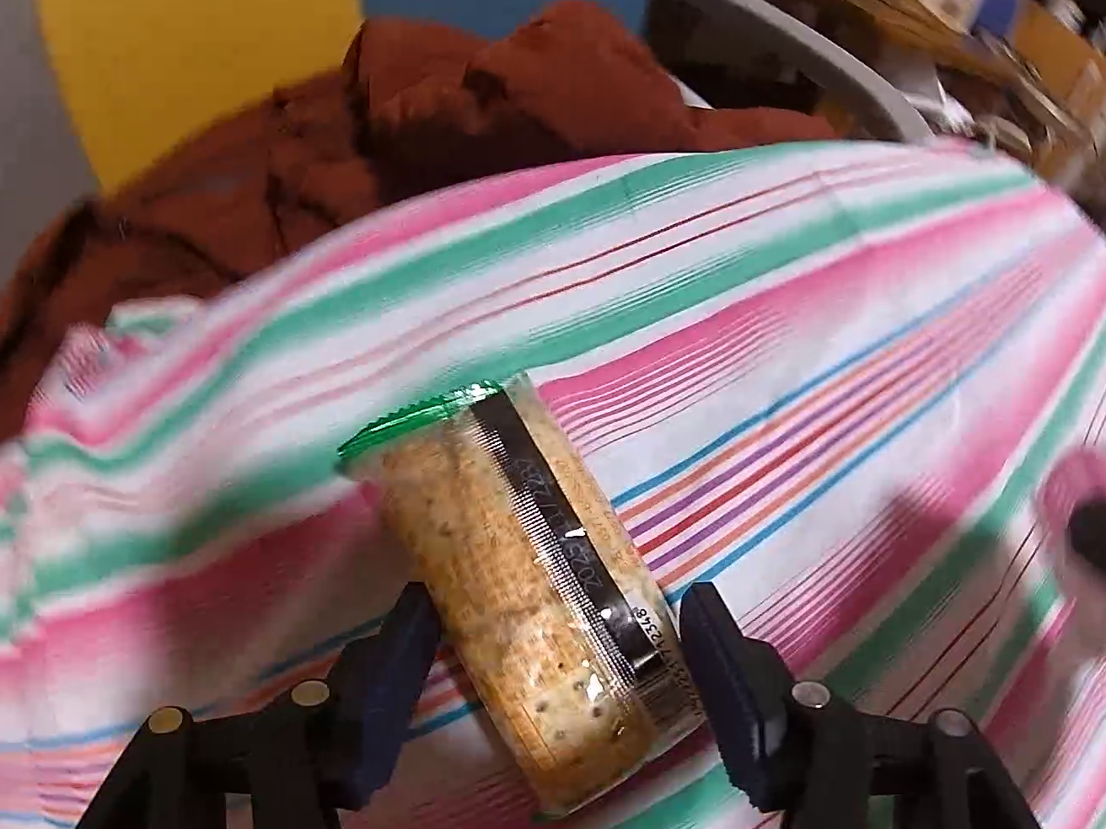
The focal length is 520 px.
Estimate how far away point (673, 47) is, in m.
0.554
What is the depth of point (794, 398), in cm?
15.3
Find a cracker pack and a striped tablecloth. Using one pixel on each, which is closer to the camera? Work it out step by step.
Cracker pack: at (519, 583), depth ≈ 10.7 cm
Striped tablecloth: at (823, 337), depth ≈ 16.2 cm
Comparison: 10.7 < 16.2
Answer: cracker pack
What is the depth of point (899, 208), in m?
0.188
